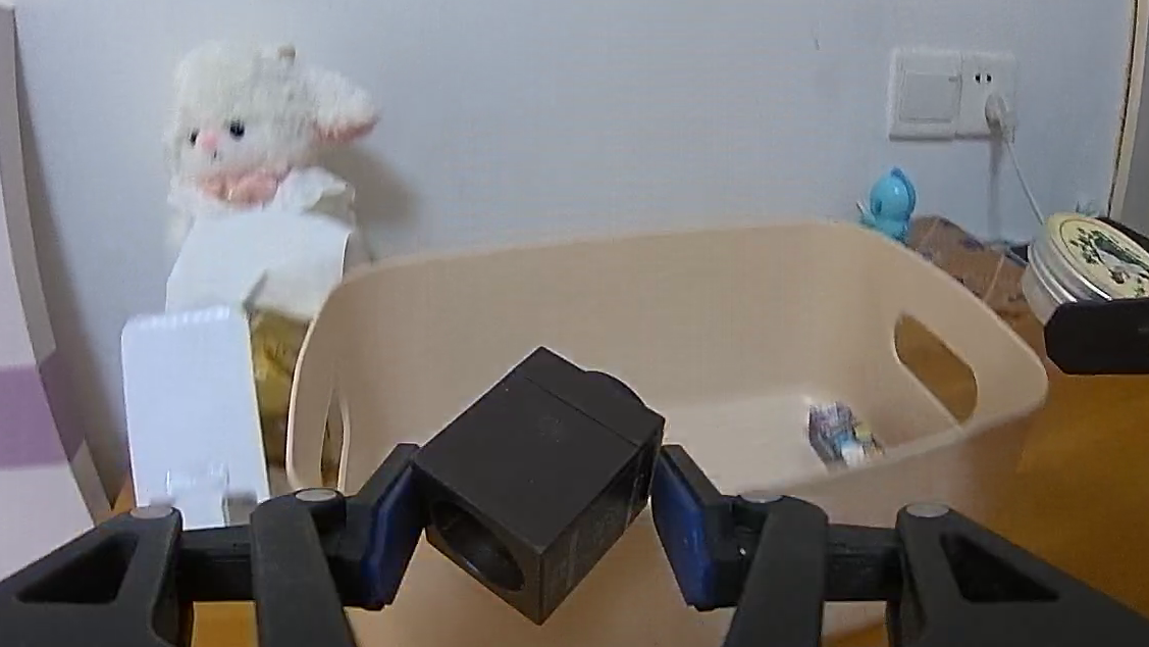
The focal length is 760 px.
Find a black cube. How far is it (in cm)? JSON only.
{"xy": [541, 481], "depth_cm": 12.9}
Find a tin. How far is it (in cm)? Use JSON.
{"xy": [1101, 261], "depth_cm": 16.6}
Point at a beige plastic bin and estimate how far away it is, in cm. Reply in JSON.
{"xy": [989, 357], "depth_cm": 29.9}
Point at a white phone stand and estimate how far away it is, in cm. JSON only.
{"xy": [190, 400], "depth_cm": 32.4}
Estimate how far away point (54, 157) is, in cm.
55.7
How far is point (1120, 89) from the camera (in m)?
0.72
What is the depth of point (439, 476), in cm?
12.8
